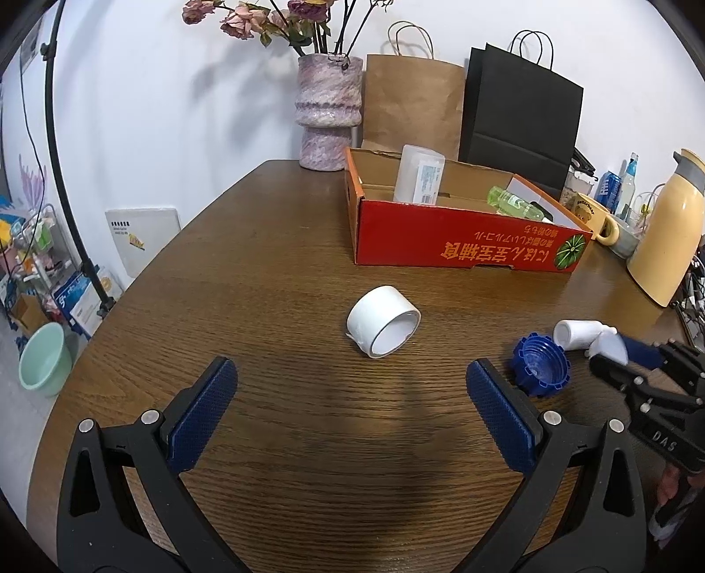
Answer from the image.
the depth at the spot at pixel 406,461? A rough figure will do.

125 millimetres

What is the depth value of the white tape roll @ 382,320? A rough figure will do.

157 millimetres

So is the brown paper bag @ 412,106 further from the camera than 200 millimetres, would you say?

yes

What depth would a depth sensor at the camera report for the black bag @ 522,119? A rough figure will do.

381 millimetres

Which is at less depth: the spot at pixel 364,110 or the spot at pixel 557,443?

the spot at pixel 557,443

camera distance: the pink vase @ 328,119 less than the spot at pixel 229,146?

yes

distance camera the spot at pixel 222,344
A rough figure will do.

178 millimetres

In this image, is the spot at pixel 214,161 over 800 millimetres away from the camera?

no

